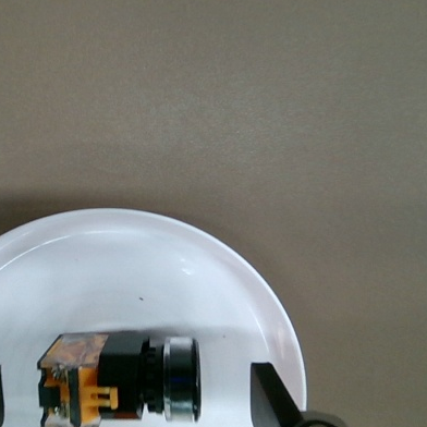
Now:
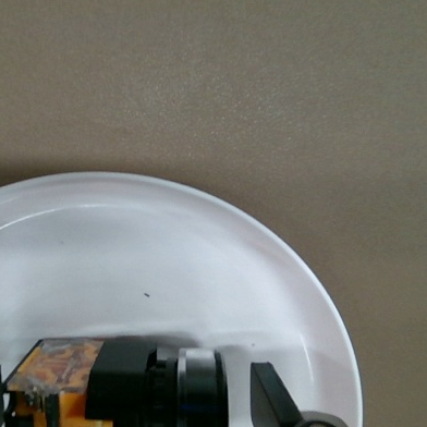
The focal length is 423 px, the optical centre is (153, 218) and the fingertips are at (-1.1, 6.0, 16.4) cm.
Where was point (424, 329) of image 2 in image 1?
[357, 321]
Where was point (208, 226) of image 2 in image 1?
[187, 246]
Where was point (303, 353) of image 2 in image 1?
[262, 341]
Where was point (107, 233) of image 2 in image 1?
[110, 253]
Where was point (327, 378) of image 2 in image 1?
[279, 359]
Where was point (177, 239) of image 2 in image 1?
[164, 256]
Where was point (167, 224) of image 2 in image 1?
[156, 246]
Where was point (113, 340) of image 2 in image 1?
[116, 333]
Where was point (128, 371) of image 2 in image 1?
[127, 353]
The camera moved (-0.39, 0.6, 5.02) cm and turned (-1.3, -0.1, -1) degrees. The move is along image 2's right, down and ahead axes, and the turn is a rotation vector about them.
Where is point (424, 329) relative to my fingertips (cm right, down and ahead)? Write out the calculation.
In image 1: (357, 321)
Lens distortion: small
Without the rotation = (357, 321) rotated by (1.3, 0.1, 1) degrees = (355, 314)
Shift in x = 355 − 424 = -69 px
Pixels from centre = 355 − 153 = 202 px
Depth = (focal length × move right − pixels from centre × move ahead) / shift = (423 × (-0.39) − 202 × 5.02) / (-69) = (-164.97 − 1014.04) / (-69) = -1179.01 / (-69) = 17.1 cm
Right of the camera = (x − centre x) × depth / focal length = (424 − 153) × 17.1 / 423 = 11.0 cm
Down from the camera = (y − centre y) × depth / focal length = (329 − 218) × 17.1 / 423 = 4.5 cm
Offset = (right, down, depth) − fingertips = (11.0, 4.5, 17.1) − (-1.1, 6.0, 16.4) = (12.1, -1.5, 0.7) cm
Between the fingers? no
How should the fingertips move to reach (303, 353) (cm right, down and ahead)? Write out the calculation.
In image 1: (262, 341)
Lens distortion: small
Without the rotation = (262, 341) rotated by (1.3, 0.1, 1) degrees = (260, 333)
Shift in x = 260 − 303 = -43 px
Pixels from centre = 260 − 153 = 107 px
Depth = (focal length × move right − pixels from centre × move ahead) / shift = (423 × (-0.39) − 107 × 5.02) / (-43) = (-164.97 − 537.14) / (-43) = -702.11 / (-43) = 16.3 cm
Right of the camera = (x − centre x) × depth / focal length = (303 − 153) × 16.3 / 423 = 5.8 cm
Down from the camera = (y − centre y) × depth / focal length = (353 − 218) × 16.3 / 423 = 5.2 cm
Offset = (right, down, depth) − fingertips = (5.8, 5.2, 16.3) − (-1.1, 6.0, 16.4) = (6.9, -0.8, -0.1) cm
Between the fingers? no
